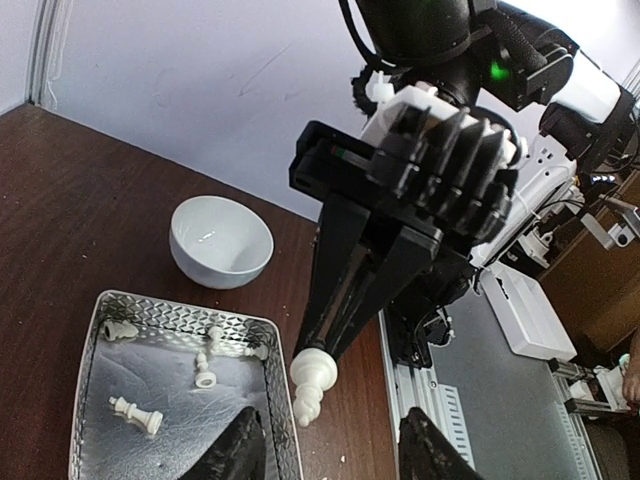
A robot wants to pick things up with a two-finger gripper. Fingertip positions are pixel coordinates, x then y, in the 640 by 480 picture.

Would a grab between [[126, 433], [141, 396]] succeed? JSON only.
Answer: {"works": true}

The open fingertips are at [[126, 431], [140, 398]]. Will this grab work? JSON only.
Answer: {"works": true}

